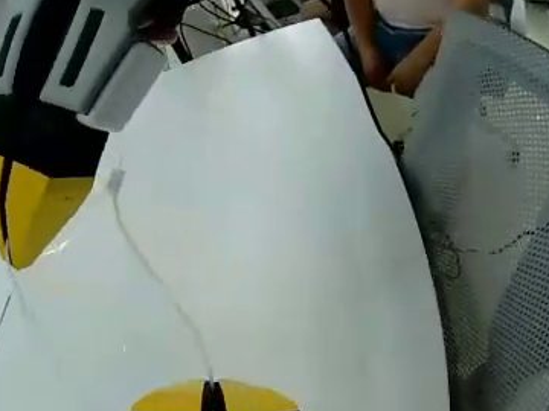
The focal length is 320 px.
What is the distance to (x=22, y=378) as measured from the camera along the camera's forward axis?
0.907 ft

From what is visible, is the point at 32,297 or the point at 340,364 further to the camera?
the point at 32,297

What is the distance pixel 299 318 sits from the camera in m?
0.248

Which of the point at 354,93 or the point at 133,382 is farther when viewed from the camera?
the point at 354,93

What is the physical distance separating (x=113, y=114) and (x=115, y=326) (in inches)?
10.98

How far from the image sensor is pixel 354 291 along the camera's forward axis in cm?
24.9

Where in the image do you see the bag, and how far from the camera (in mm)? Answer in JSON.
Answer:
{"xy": [147, 253], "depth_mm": 353}

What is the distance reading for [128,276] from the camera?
0.339m

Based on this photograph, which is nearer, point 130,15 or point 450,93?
point 130,15

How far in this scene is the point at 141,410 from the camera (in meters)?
0.073

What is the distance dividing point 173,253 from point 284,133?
0.682 feet

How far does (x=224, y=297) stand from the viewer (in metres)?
0.282

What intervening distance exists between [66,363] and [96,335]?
0.056m

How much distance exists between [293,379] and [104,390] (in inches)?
7.39

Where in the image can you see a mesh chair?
(543, 276)

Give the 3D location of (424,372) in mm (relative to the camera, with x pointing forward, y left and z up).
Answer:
(189, -112, -111)

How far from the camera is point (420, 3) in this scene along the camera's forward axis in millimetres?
675

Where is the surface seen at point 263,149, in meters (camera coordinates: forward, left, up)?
(0.408, 0.013, 0.071)

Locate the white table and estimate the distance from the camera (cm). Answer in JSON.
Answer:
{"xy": [292, 215], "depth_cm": 32.3}

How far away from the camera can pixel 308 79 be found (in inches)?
19.42
